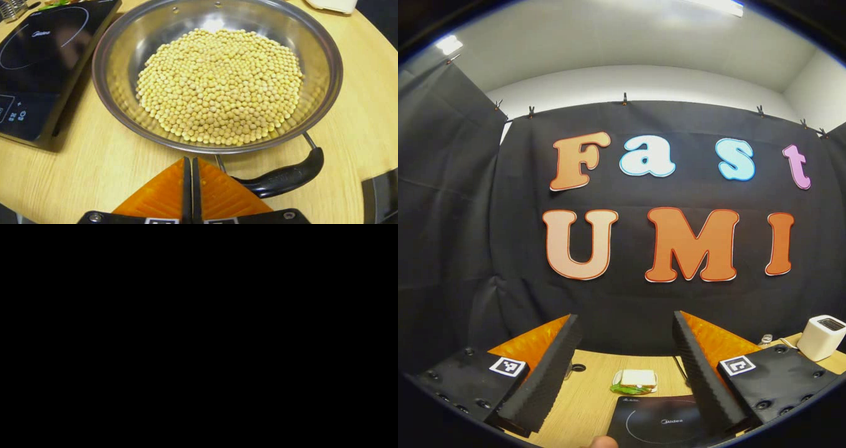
What's the distance to the black induction cooktop at (x=41, y=58) from the camera position?
Around 23.7 cm.

What's the distance to the spot at (x=74, y=112) from the camera position?
Around 24.4 cm.

What's the distance to the spot at (x=326, y=138) from the camera position?
Around 22.2 cm.

What's the distance to the wide steel pot at (x=161, y=25) from the camera position?
Around 27.6 cm.

What's the distance to the spot at (x=276, y=197) from the camera position?
Around 18.8 cm.

What's the distance to the spot at (x=186, y=216) from the camera position?
Around 9.1 cm.

Please compute the straight-line distance between the wide steel pot at (x=161, y=25) and the black induction cooktop at (x=41, y=58).
Around 19.0 cm.

